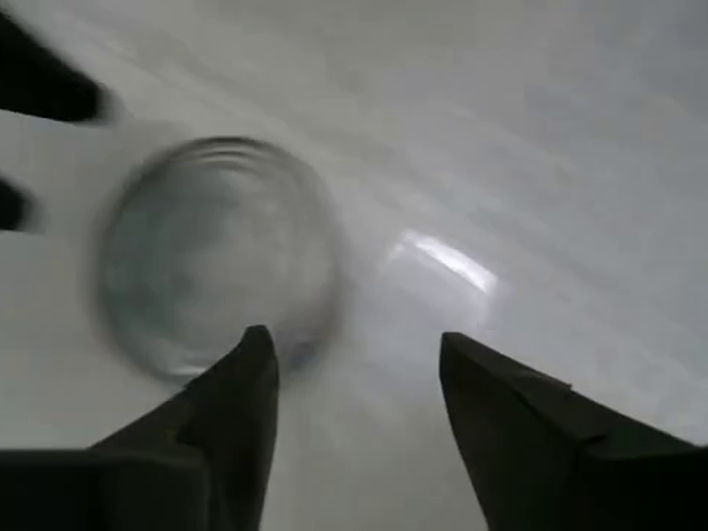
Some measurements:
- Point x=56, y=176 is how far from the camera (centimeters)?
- 21.4 cm
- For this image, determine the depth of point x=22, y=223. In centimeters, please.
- 11.9 cm
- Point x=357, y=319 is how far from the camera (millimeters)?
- 176 mm
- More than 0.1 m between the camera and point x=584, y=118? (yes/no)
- Yes
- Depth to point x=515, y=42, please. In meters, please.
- 0.195 m
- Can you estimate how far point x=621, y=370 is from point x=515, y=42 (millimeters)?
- 130 mm
